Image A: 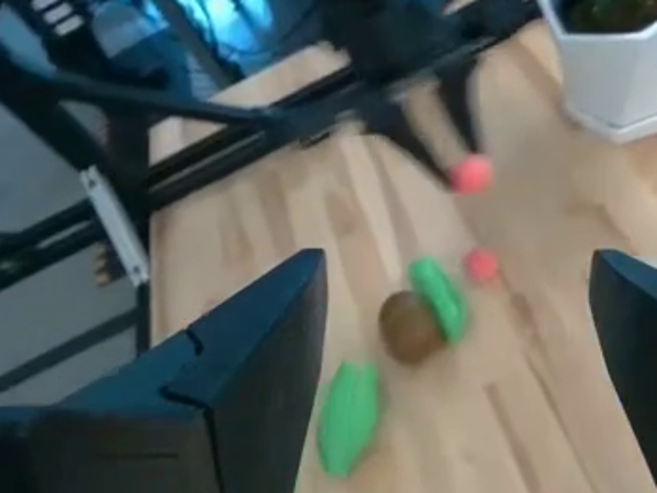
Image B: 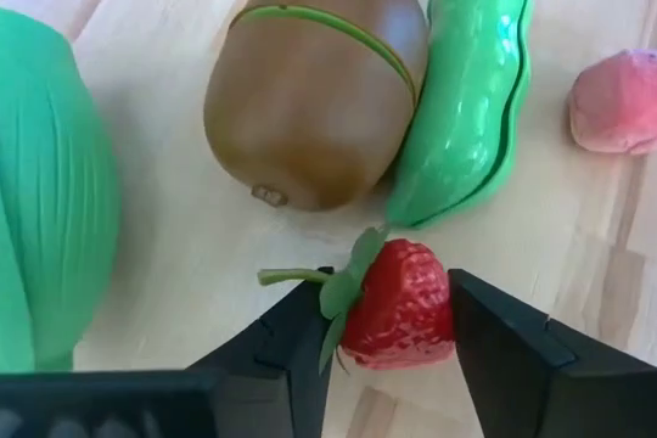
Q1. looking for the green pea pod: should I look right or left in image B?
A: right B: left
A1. A

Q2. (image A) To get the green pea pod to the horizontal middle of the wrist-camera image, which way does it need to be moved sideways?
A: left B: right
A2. A

